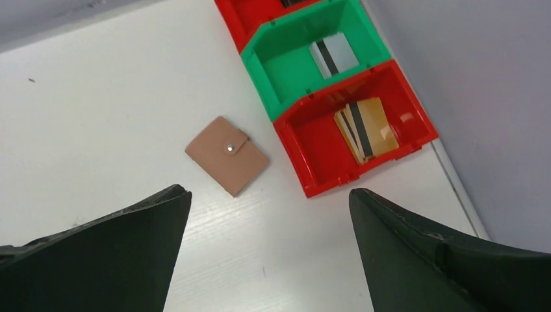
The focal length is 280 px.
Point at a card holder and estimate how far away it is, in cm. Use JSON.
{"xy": [227, 155], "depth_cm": 41.1}
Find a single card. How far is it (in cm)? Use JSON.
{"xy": [333, 55], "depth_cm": 44.3}
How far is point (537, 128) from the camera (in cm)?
29.2
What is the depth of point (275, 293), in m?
0.386
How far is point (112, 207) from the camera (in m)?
0.416
